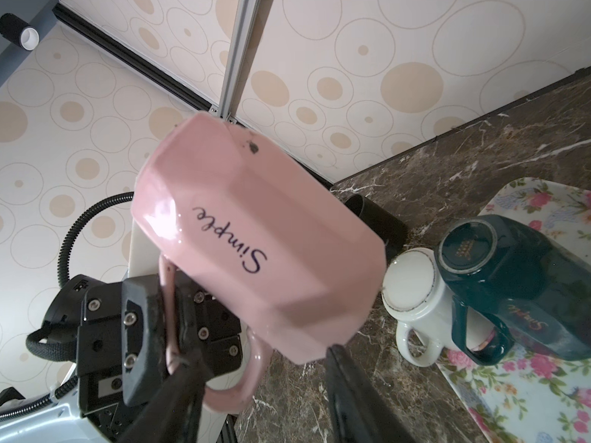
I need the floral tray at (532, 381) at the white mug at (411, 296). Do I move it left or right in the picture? left
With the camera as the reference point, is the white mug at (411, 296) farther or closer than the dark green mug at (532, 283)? farther
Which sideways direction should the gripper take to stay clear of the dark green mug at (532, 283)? left
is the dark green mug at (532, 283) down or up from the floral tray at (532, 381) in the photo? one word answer up
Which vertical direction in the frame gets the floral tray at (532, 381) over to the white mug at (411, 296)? up
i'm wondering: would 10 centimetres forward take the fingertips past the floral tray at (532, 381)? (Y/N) Y
